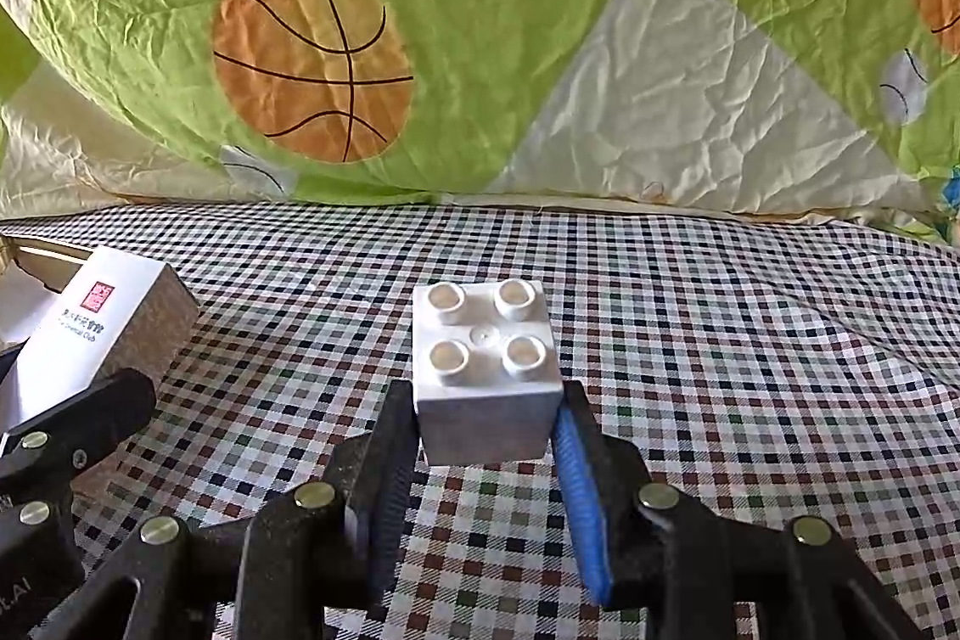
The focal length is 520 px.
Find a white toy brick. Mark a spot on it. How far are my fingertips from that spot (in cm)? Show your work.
Where the fingertips would meet: at (485, 405), depth ≈ 12.9 cm
White toy brick: at (485, 369), depth ≈ 10.6 cm
Ahead = object depth - fingertip depth = 10.6 - 12.9 = -2.3 cm
Right of the fingertips ≈ 0.0 cm
Down from the fingertips ≈ -1.4 cm
Total distance = sqrt(ahead^2 + right^2 + down^2) = sqrt((-2.3)^2 + 0.0^2 + (-1.4)^2) = 2.7 cm
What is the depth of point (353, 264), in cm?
34.0
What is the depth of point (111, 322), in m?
0.125
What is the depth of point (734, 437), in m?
0.204
